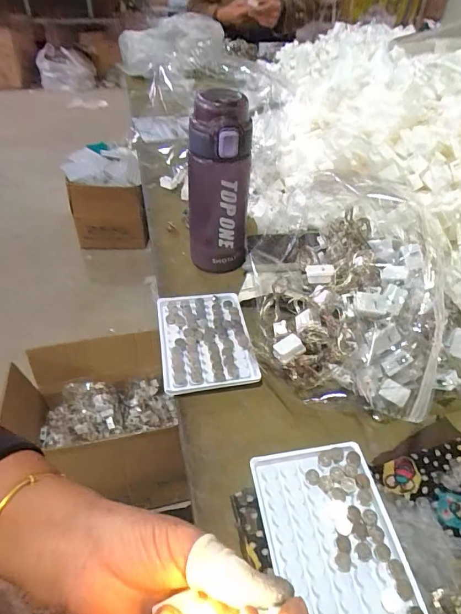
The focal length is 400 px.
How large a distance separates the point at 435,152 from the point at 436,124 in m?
0.061

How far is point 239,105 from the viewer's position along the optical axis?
40.9 centimetres

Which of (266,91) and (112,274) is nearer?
(266,91)

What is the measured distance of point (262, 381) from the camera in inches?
15.85

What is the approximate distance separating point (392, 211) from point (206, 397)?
13.26 inches

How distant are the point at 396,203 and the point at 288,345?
0.269m

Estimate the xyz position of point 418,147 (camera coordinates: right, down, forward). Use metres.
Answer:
(0.234, -0.199, 0.504)

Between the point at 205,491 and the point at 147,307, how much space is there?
1115 millimetres

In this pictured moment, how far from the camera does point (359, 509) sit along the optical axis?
30.8 centimetres

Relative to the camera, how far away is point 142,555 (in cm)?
22.4

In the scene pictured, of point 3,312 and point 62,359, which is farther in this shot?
point 3,312

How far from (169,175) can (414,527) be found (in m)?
0.598

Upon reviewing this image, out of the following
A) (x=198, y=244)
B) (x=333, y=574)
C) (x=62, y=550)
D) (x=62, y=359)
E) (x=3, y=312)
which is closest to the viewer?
(x=62, y=550)

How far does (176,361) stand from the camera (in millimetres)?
408

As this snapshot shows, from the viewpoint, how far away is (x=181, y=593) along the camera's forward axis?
232 mm

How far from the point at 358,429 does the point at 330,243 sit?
0.742ft

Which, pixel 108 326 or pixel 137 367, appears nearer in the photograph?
pixel 137 367

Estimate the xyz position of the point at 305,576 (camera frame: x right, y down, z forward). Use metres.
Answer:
(0.052, 0.186, 0.279)

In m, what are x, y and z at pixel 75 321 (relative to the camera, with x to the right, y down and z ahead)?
(-0.571, 0.052, 1.487)

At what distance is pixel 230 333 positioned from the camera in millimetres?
436

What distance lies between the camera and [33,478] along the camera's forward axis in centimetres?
26.7

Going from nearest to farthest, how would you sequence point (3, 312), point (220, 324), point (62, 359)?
point (220, 324), point (62, 359), point (3, 312)

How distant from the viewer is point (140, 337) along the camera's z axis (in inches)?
38.02
